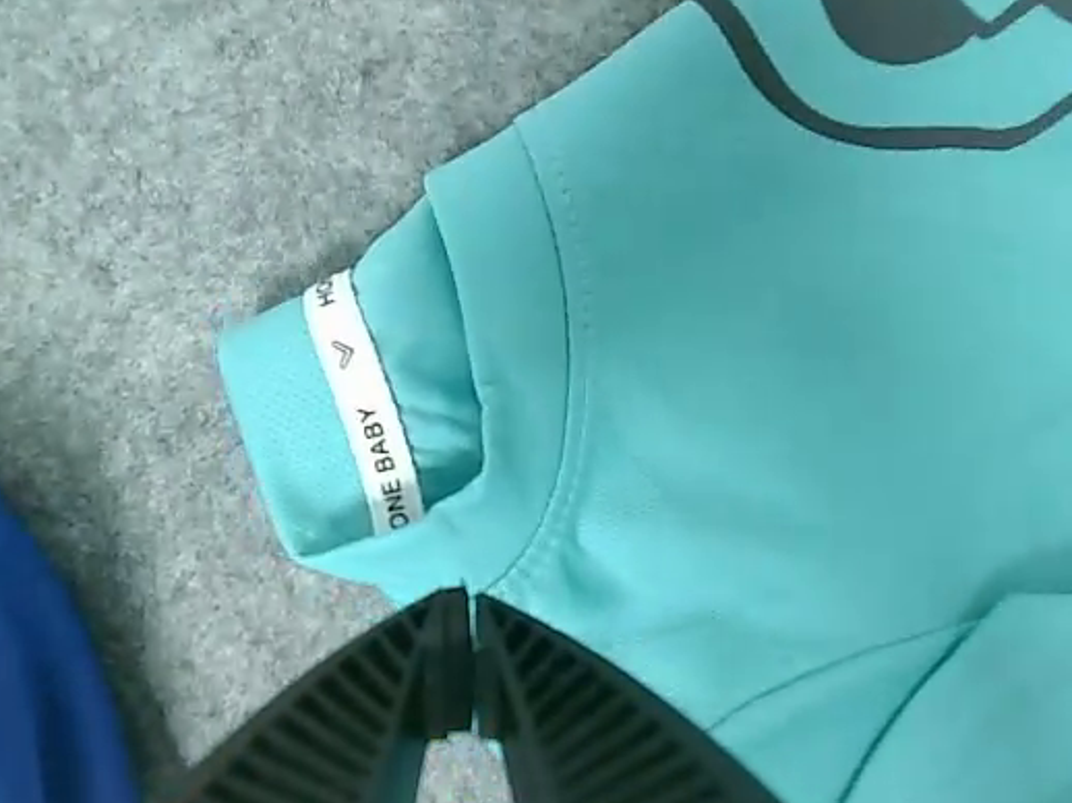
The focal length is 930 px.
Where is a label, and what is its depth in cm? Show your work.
Pixel: (348, 354)
Endpoints: (325, 282), (404, 526)
Apparent span = √((404 - 325)² + (526 - 282)²) = 256 px
Actual span ≈ 4.9 cm
Depth = focal length × actual span / apparent span = 930 × 4.9 / 256 = 17.8 cm
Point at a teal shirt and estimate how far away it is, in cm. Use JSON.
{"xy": [785, 348], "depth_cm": 18.7}
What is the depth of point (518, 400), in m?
0.176
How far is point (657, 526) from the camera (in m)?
0.184
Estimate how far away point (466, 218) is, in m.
0.174
